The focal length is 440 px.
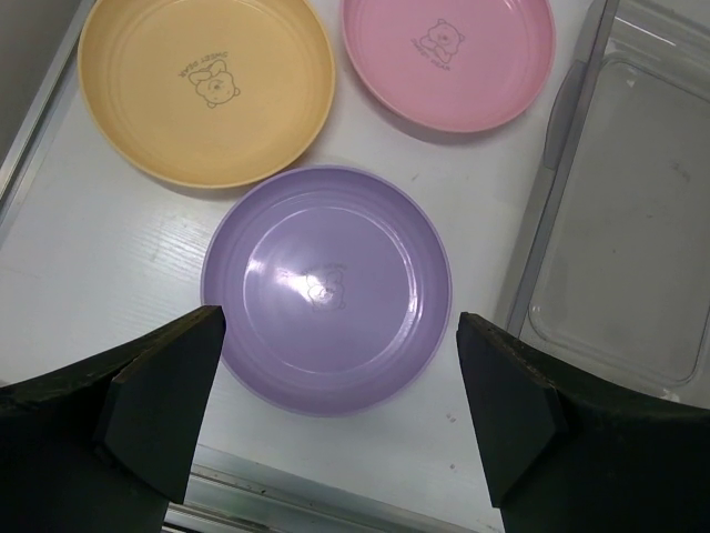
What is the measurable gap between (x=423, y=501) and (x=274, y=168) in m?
0.301

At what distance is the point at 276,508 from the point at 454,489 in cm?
14.9

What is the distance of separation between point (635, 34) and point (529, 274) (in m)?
0.276

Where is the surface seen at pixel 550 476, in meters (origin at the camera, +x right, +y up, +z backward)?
(0.035, -0.037, -0.078)

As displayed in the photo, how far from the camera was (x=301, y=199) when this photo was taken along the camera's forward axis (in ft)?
1.180

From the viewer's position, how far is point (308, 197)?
0.361m

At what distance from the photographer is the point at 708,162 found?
1.433ft

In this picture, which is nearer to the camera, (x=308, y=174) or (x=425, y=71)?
(x=308, y=174)

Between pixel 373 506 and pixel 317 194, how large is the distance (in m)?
0.262

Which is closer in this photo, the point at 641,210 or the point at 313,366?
the point at 313,366

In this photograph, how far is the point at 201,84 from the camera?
365 millimetres

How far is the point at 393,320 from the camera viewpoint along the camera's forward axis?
37.0 centimetres

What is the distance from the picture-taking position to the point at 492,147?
40.1cm

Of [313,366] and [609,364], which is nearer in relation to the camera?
[313,366]

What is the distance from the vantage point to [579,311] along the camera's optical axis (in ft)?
1.311

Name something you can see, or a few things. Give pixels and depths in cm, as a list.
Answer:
- orange-yellow plate (205,89): 36.6 cm

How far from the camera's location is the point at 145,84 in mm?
359

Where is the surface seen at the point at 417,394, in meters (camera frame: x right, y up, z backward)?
(0.053, -0.105, -0.371)
